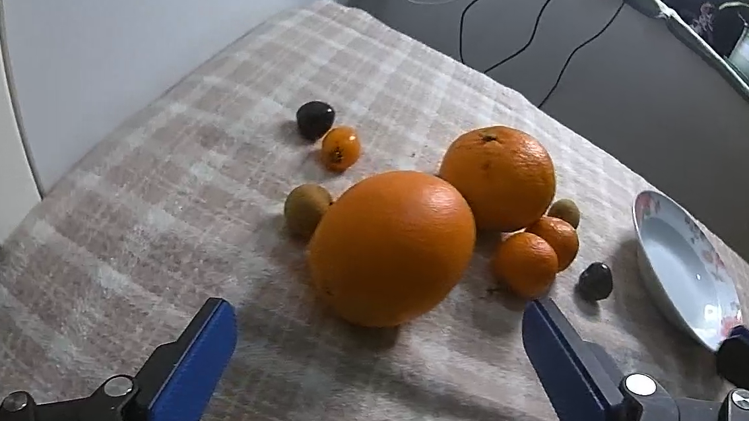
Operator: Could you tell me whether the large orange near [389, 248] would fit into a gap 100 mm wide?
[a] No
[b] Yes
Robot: b
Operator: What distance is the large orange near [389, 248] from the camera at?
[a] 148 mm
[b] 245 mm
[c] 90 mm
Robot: a
